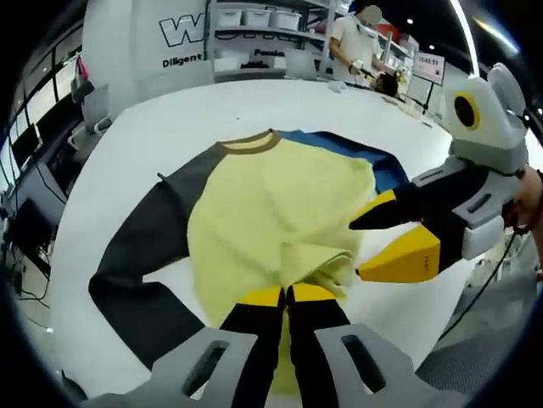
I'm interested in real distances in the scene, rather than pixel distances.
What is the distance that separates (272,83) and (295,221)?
2.830ft

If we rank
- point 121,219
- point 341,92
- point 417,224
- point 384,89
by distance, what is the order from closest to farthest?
1. point 121,219
2. point 417,224
3. point 341,92
4. point 384,89

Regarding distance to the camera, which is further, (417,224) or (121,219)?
(417,224)

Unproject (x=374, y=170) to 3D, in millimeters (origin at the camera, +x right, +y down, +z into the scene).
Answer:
(194, -66, 313)

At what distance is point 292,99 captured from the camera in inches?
22.77

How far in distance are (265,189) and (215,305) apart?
0.162 meters

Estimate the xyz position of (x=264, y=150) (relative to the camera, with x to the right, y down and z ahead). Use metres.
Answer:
(-0.021, -0.095, 0.313)

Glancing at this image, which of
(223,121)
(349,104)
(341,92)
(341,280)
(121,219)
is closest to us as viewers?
(341,280)

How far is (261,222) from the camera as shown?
8.33 inches

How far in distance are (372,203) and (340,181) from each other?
147mm

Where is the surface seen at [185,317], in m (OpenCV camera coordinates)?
(-0.086, 0.107, 0.130)

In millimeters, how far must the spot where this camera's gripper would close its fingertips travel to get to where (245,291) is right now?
52

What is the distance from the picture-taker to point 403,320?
134 mm

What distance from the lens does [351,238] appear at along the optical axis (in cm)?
20.1

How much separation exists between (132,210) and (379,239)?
1.155ft

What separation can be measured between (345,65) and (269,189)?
142.1 cm

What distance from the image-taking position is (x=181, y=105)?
50.9 cm

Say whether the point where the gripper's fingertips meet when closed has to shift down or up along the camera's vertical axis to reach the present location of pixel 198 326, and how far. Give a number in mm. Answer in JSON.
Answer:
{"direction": "down", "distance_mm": 62}

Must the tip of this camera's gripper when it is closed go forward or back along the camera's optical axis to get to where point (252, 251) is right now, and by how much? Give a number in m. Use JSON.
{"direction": "forward", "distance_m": 0.061}

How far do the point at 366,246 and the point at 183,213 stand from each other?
0.232 meters

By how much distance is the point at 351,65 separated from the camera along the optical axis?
95.6 cm

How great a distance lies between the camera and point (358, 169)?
0.303m

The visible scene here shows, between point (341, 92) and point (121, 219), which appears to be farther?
point (341, 92)

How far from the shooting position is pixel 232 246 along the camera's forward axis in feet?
0.610

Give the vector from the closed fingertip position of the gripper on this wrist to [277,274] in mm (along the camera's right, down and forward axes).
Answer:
(5, 20, 46)

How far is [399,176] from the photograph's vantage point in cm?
30.1

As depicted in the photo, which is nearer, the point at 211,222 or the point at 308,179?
the point at 211,222
